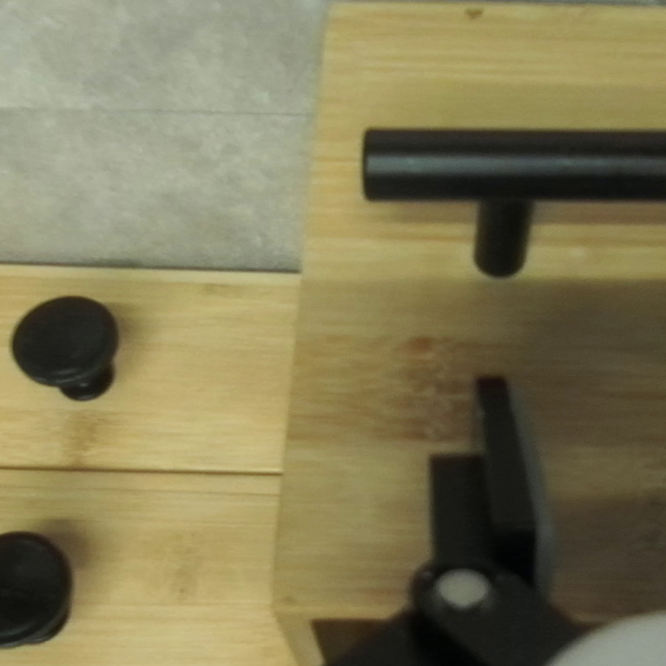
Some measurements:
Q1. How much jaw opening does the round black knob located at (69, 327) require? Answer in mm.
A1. 30 millimetres

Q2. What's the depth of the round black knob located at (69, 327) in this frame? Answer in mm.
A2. 280 millimetres

